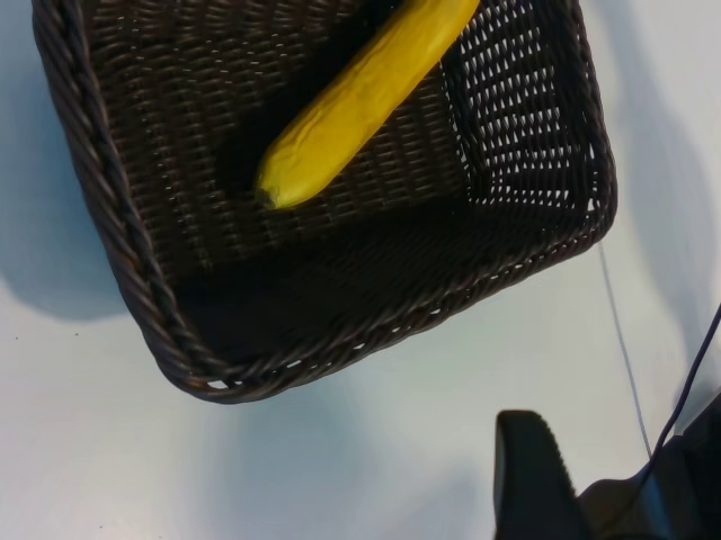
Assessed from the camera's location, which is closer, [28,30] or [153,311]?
[153,311]

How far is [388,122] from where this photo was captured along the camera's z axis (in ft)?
1.255

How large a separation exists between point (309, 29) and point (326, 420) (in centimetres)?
24.0

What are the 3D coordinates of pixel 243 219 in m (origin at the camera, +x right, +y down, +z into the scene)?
(-0.069, -0.021, 0.326)

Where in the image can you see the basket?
(112, 215)

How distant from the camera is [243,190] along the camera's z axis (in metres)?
0.327

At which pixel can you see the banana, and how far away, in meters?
(348, 101), 0.319 meters

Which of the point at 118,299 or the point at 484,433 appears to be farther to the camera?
the point at 484,433

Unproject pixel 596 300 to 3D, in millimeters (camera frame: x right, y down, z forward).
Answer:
(214, 41, 548)

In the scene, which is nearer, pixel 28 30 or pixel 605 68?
pixel 28 30

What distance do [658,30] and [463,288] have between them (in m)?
0.505

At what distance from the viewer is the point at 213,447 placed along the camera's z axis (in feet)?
1.060

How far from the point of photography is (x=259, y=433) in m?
0.340

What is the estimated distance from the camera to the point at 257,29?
0.329m

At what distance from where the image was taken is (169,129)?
0.992ft

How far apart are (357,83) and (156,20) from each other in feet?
0.349

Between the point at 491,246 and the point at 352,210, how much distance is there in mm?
91

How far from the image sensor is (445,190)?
1.339ft

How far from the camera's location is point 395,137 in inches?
15.29
